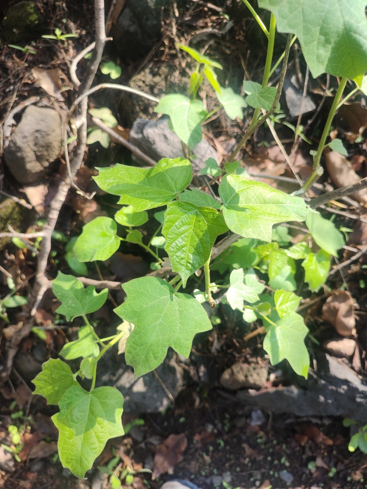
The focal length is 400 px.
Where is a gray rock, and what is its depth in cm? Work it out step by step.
Position in the image: (142, 386)
Edges: (98, 376), (180, 389)
Size in the image = √((180 − 98)² + (389 − 376)²) = 83 px
True size ≈ 11.7 cm
Depth = focal length × true size ÷ size in the image = 400 × 11.7 ÷ 83 = 56.4 cm
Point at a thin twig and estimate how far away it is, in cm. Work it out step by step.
Position in the image: (124, 142)
Edges: (92, 118), (155, 165)
Size in the image = √((155 − 92)² + (165 − 118)²) = 79 px
True size ≈ 10.4 cm
Depth = focal length × true size ÷ size in the image = 400 × 10.4 ÷ 79 = 52.7 cm
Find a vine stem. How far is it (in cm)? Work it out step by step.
Position in the image: (273, 106)
Edges: (231, 161), (291, 34)
Size in the image = √((291 − 231)² + (161 − 34)²) = 140 px
True size ≈ 13.2 cm
Depth = focal length × true size ÷ size in the image = 400 × 13.2 ÷ 140 = 37.7 cm
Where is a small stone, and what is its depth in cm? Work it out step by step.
Position in the image: (34, 144)
Edges: (20, 182), (48, 107)
Size in the image = √((48 − 20)² + (182 − 107)²) = 80 px
True size ≈ 10.7 cm
Depth = focal length × true size ÷ size in the image = 400 × 10.7 ÷ 80 = 53.5 cm
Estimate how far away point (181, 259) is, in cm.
29.8
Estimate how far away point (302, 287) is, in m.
0.556
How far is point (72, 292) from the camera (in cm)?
44.5
